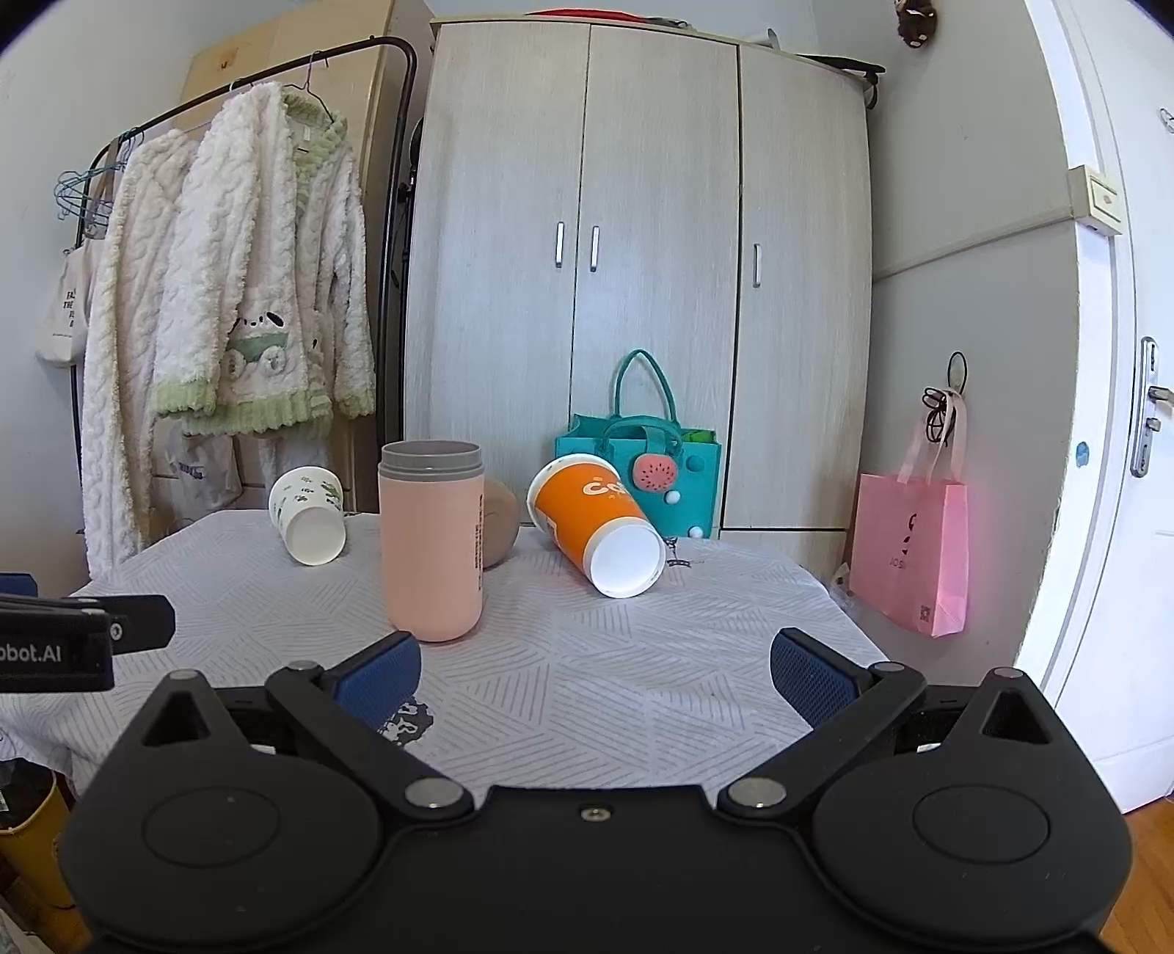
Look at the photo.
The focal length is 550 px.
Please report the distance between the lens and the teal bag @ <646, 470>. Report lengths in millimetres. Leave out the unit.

937

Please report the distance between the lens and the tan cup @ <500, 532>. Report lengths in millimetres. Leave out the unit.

422

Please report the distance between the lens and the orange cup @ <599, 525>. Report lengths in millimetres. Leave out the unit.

388

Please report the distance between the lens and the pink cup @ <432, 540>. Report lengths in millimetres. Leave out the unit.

286

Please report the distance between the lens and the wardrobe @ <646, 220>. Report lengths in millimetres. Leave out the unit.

1031

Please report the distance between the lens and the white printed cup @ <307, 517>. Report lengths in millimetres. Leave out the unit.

389

